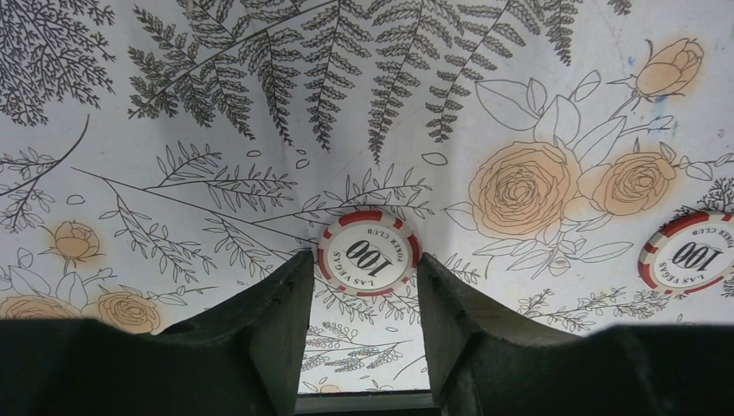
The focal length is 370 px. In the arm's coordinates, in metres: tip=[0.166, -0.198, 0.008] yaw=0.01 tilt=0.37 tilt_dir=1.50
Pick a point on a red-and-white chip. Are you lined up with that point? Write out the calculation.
Red-and-white chip: pixel (368, 246)
Spot straight below the gripper: (363, 258)
Gap right in the image ≈ 0.002 m
Gap up in the image ≈ 0.007 m
Image right, in the arm's axes = (cos(yaw), sin(yaw)) = (cos(0.01), sin(0.01)) = (1.000, 0.010)
Image up, in the arm's axes = (-sin(yaw), cos(yaw)) = (-0.010, 1.000)
Move = gap right * image right + gap up * image up = 0.002 * (1.000, 0.010) + 0.007 * (-0.010, 1.000) = (0.002, 0.007) m
Goal = tip + move = (0.166, -0.198) + (0.002, 0.007) = (0.168, -0.191) m
Length of the move = sqrt(0.002^2 + 0.007^2) = 0.007 m
Lined up (within 0.02 m)? 0.007 < 0.02, so yes
